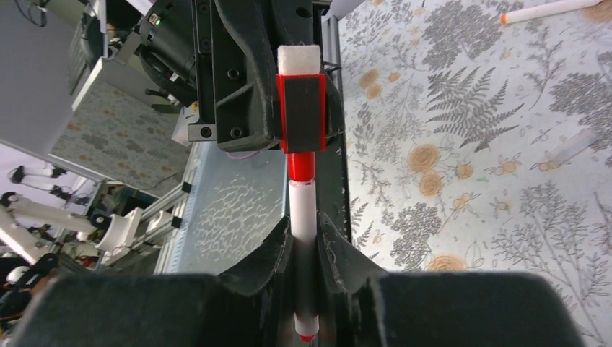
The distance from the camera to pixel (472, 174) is 13.3 in.
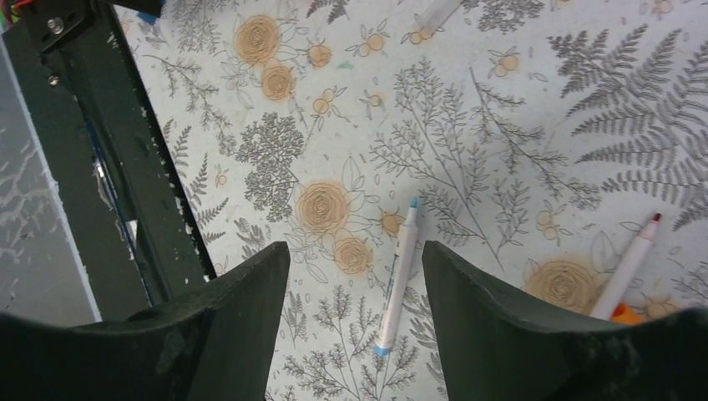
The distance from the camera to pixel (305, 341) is 10.9 in.
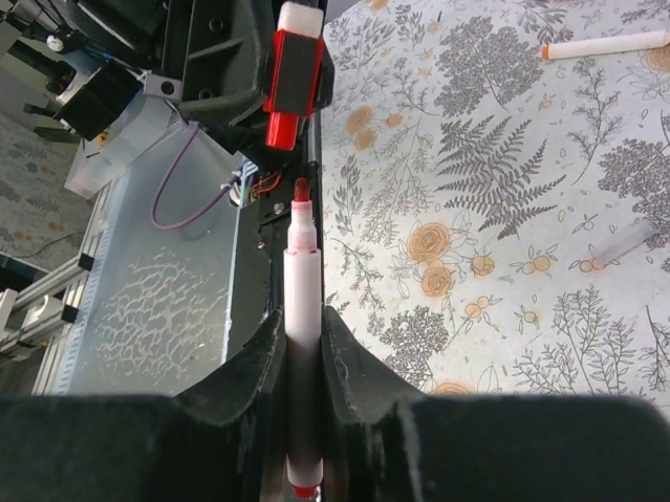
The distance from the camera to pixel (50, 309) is 30.6 in.
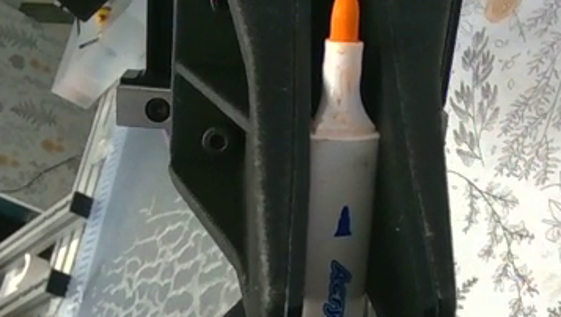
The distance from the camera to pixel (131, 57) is 39.2 in.
